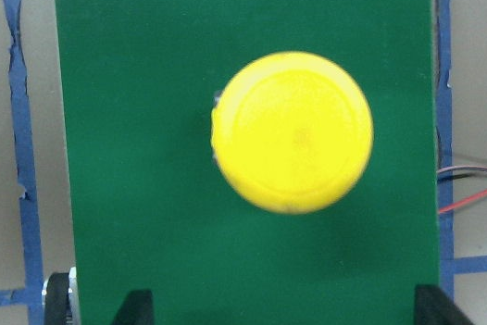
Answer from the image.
gripper aim correction toward the yellow button at [291, 141]: 0.2 cm to the right, 6.1 cm up.
